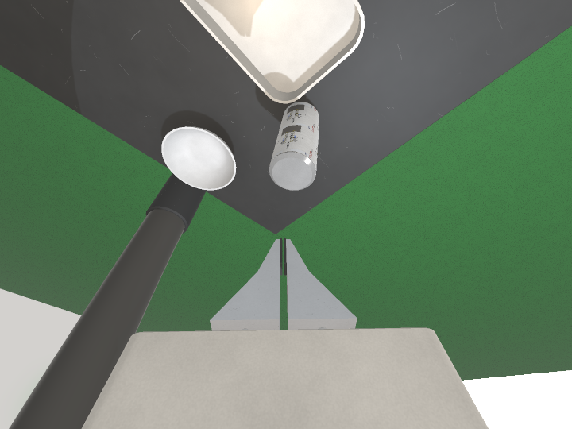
What's the camera depth reading for the bowl @ column 199, row 158? Use inches. Answer in JSON.
=> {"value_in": 18.0}
Depth to the can @ column 296, row 148, please. Use inches. Answer in JSON.
=> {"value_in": 11.2}
How much further from the lens than the point at column 536, row 199 is the point at column 137, row 218? Use inches. Answer in JSON.
=> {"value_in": 20.4}
Tell me which of the point at column 249, row 396 and the point at column 48, row 57 is more distant from the lens. Answer in JSON.
=> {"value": "point at column 48, row 57"}
From this vantage point, how far off is the point at column 144, row 84? Use inches. Answer in JSON.
=> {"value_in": 14.9}
For the point at column 491, row 172 and the point at column 568, row 84, whose distance to the camera is larger? Answer in JSON.
=> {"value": "point at column 491, row 172"}
How far is the can @ column 296, row 148 to the bowl @ column 199, row 158? Use inches. Answer in JSON.
=> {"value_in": 9.3}
